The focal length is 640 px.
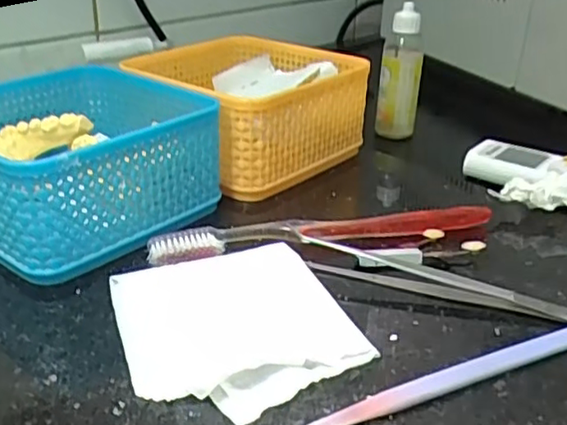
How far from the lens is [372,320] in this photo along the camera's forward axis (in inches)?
11.10

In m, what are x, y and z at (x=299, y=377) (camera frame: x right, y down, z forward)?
(0.006, 0.063, 0.243)

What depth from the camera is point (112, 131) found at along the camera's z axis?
42.2 centimetres

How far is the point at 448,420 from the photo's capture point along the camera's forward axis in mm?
232

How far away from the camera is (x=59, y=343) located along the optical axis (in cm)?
26.0

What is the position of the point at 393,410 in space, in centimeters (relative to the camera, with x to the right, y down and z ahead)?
(4.0, 7.2, 23.3)

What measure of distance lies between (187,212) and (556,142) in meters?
0.441

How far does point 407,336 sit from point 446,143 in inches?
14.31

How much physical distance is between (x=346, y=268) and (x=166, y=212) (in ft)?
0.328

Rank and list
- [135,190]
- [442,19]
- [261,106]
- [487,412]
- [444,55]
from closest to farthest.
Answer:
1. [487,412]
2. [135,190]
3. [261,106]
4. [442,19]
5. [444,55]

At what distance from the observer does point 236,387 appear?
23.8 cm

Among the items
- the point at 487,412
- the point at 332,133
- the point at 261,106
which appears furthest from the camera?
the point at 332,133

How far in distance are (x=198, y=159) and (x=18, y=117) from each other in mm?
126

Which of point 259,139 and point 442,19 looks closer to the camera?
point 259,139

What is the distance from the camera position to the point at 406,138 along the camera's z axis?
21.53 inches

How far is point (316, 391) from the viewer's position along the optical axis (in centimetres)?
23.9

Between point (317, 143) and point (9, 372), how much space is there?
0.235 m

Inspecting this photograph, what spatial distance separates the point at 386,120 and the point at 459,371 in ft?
1.023

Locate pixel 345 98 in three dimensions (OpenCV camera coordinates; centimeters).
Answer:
(4.0, -7.4, 41.5)

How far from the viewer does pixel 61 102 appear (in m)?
0.404

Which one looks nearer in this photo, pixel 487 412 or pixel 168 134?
pixel 487 412

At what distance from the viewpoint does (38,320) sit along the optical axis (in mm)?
274
